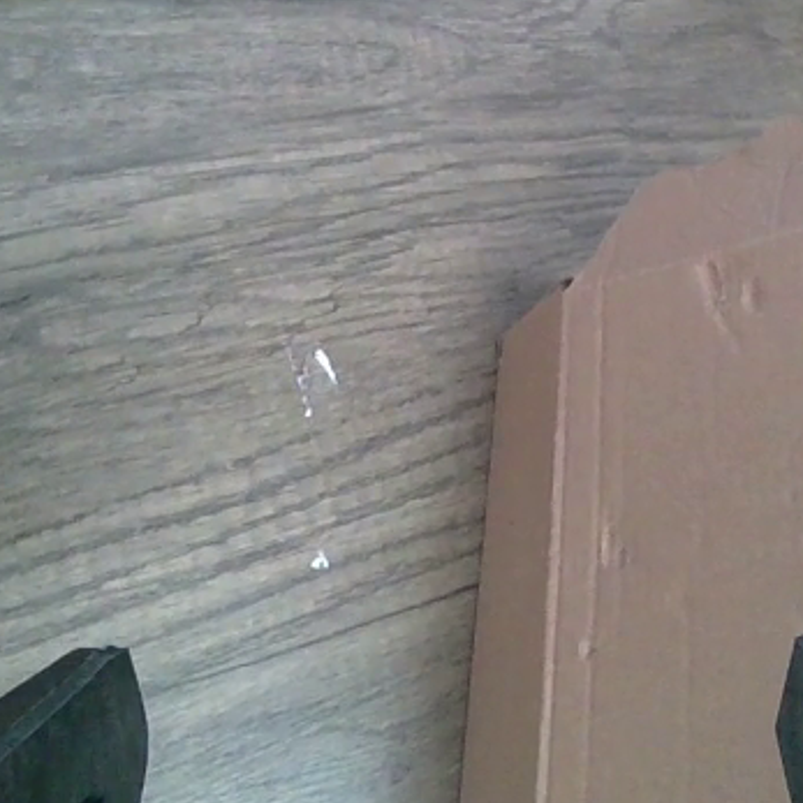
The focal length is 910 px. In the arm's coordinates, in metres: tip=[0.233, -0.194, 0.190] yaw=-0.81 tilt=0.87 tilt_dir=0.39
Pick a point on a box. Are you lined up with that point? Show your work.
Box: pixel (801, 410)
Where the gripper would land if lowered straight down: (204, 705)
Error right in the image ≈ 0.110 m
Error up in the image ≈ 0.062 m
Image right, in the arm's axes = (cos(yaw), sin(yaw)) = (cos(-0.81), sin(-0.81)) = (0.689, -0.724)
Image up, in the arm's axes = (-sin(yaw), cos(yaw)) = (0.724, 0.689)
Move = error right · image right + error up · image up = 0.110 · (0.689, -0.724) + 0.062 · (0.724, 0.689) = (0.121, -0.037) m
New position = tip + move = (0.233, -0.194) + (0.121, -0.037) = (0.354, -0.231) m
Length of the move = √(0.121² + (-0.037)²) = 0.127 m
Lined up (within 0.02 m)? 0.127 ≥ 0.02, so no
